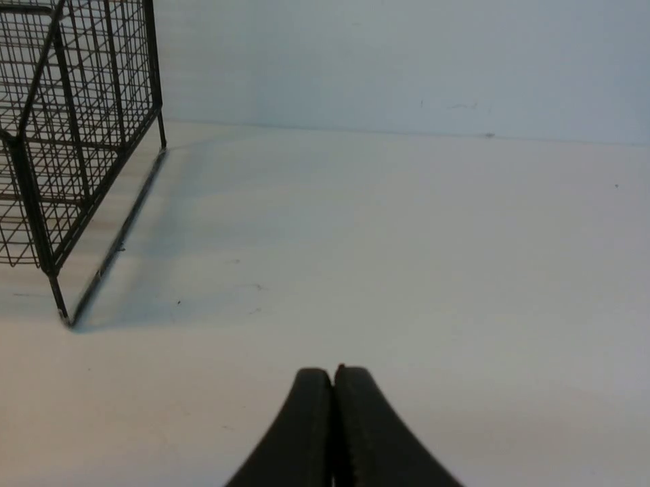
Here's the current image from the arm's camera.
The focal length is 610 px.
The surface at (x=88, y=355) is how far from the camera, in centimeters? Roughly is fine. 33
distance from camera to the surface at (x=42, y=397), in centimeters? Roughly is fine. 31
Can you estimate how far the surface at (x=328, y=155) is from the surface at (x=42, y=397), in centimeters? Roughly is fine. 32
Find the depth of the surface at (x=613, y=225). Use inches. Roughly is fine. 19
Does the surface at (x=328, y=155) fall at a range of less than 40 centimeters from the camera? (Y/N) N
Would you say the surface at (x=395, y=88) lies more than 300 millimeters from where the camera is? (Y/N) Y
